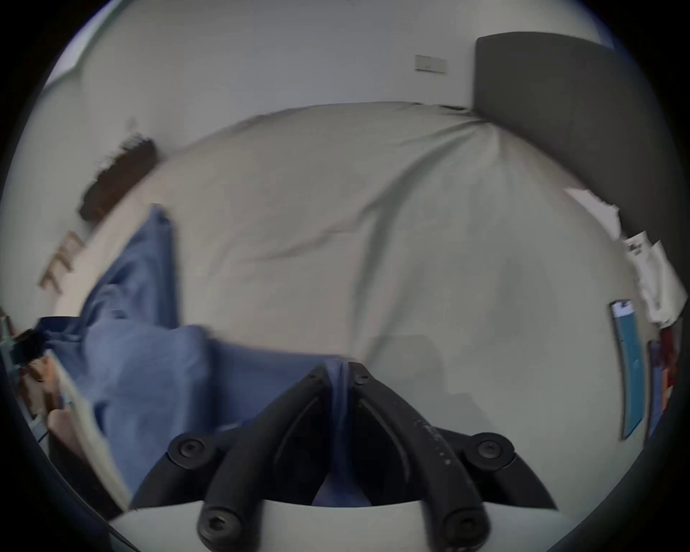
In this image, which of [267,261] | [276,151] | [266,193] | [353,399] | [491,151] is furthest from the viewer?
[276,151]

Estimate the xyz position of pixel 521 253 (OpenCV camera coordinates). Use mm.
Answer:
(169, -22, 146)

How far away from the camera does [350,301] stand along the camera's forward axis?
146mm

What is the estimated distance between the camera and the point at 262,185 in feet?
0.95

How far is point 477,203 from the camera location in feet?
0.64

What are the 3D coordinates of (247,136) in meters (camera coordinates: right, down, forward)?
(-0.417, -0.594, 0.669)

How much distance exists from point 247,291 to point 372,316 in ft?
0.36

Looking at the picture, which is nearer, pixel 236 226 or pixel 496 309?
pixel 496 309

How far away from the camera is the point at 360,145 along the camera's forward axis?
1.145 ft

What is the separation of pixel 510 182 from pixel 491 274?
0.21 metres

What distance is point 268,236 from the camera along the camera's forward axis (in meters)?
0.20

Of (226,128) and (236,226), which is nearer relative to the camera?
(236,226)

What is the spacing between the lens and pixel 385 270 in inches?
6.15

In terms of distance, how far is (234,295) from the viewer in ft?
0.54

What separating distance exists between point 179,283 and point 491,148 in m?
0.61

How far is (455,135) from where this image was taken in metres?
0.37

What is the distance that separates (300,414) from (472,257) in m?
0.17

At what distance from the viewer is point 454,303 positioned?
0.13m

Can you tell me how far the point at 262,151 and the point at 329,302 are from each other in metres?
0.49

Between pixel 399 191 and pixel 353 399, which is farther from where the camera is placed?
pixel 399 191

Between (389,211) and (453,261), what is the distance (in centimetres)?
8.4

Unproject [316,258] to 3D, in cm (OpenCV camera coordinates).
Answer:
(-2.5, -1.5, 17.4)

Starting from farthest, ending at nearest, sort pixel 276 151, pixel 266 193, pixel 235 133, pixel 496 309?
pixel 235 133 → pixel 276 151 → pixel 266 193 → pixel 496 309
